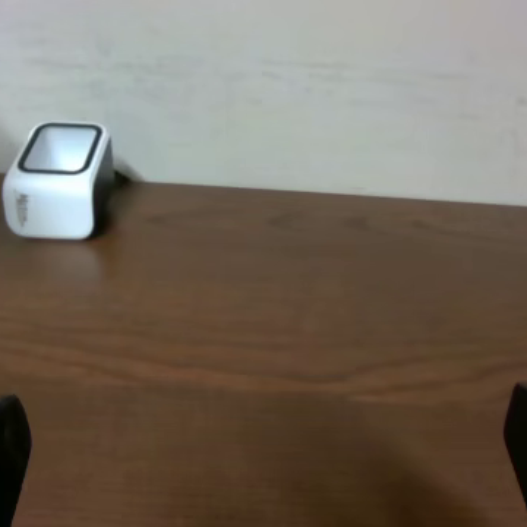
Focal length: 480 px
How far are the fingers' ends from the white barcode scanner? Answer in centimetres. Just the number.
42.3
